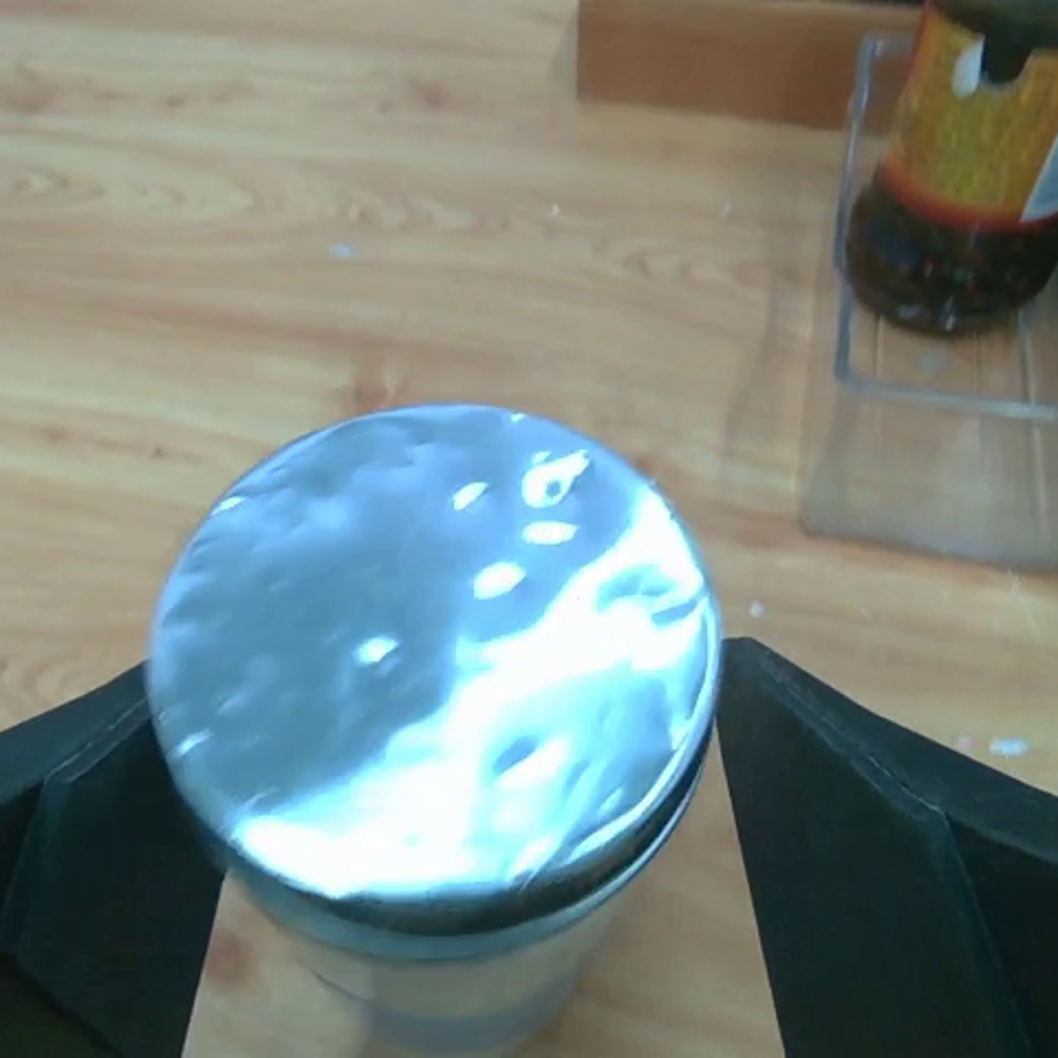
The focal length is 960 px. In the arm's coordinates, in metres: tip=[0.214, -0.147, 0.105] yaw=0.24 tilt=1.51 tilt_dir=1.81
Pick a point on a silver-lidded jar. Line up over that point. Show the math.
Silver-lidded jar: at (437, 629)
Going straight down, the gripper lands at: (486, 657)
Error right in the image ≈ -0.003 m
Error up in the image ≈ -0.027 m, ignoring height (the point only appears above the landing spot because of the viewpoint)
Image right, in the arm's axes = (cos(yaw), sin(yaw)) = (cos(0.24), sin(0.24)) = (0.971, 0.238)
Image up, in the arm's axes = (-sin(yaw), cos(yaw)) = (-0.238, 0.971)
Move = error right × image right + error up × image up = -0.003 × (0.971, 0.238) + (-0.027) × (-0.238, 0.971) = (0.004, -0.027) m
Goal = tip + move = (0.214, -0.147) + (0.004, -0.027) = (0.218, -0.174) m
Distance to move = √(0.004² + (-0.027)²) = 0.027 m
Already lined up (within 0.02 m)? 0.027 ≥ 0.02, so no
